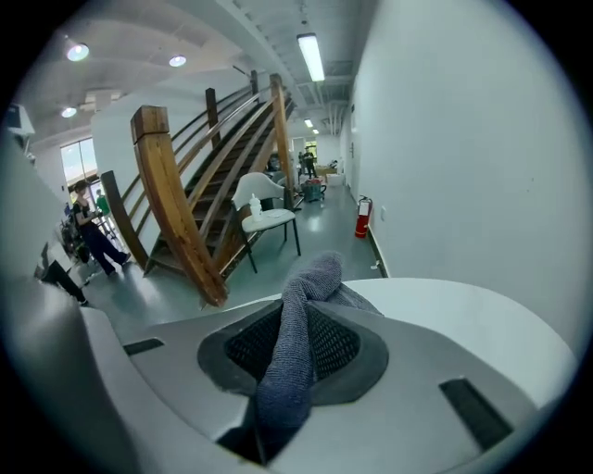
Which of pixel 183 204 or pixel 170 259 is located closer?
pixel 183 204

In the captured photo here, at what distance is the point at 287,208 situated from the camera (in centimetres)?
137.2

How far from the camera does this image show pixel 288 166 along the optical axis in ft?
7.396

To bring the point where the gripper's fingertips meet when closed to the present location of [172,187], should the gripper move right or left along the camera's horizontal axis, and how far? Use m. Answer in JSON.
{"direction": "left", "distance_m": 0.618}

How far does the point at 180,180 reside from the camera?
58.7 centimetres

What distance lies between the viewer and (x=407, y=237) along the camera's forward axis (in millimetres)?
669

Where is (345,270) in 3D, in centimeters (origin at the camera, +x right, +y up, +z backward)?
(42.7, -30.2, -116.5)

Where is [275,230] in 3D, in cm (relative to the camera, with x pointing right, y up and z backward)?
(-28.1, 7.2, -188.3)

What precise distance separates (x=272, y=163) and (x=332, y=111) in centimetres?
239.8

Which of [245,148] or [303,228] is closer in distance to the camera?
[245,148]

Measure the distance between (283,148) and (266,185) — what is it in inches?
49.88

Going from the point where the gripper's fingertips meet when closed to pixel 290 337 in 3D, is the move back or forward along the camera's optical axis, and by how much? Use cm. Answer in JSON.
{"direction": "back", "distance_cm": 1.8}

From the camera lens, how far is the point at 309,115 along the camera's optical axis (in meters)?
3.156

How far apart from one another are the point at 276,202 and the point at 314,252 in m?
0.929

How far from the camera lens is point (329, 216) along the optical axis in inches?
84.92

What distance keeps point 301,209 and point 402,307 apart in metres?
2.465

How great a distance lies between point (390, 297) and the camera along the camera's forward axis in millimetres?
118

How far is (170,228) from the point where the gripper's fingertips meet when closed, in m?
0.791

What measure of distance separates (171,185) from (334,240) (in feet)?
4.989

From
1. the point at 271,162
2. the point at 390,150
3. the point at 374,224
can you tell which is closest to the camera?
the point at 390,150

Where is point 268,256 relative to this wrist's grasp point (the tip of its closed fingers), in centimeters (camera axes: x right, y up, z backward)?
(-28.4, -16.1, -131.6)

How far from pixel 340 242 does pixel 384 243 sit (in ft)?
1.796

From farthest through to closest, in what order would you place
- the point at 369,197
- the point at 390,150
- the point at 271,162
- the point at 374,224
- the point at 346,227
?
the point at 271,162, the point at 346,227, the point at 369,197, the point at 374,224, the point at 390,150

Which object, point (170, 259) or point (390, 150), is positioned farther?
point (170, 259)

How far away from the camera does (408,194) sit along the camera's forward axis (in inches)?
25.56

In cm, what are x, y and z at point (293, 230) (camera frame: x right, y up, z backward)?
(-4.1, 8.3, -186.3)

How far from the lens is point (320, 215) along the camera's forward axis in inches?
87.82
